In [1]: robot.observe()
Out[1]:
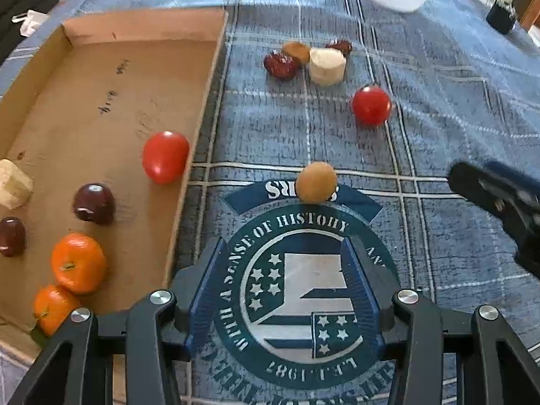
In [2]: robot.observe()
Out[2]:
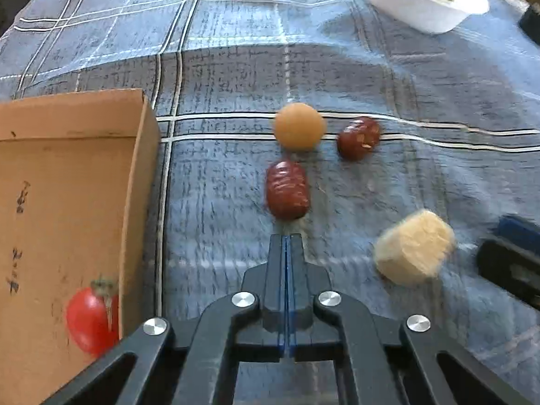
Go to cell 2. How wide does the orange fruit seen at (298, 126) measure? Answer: Approximately 0.027 meters
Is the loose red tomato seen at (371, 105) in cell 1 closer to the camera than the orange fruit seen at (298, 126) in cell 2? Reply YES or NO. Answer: NO
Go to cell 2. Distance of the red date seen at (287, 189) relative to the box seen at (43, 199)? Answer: Approximately 0.147 meters
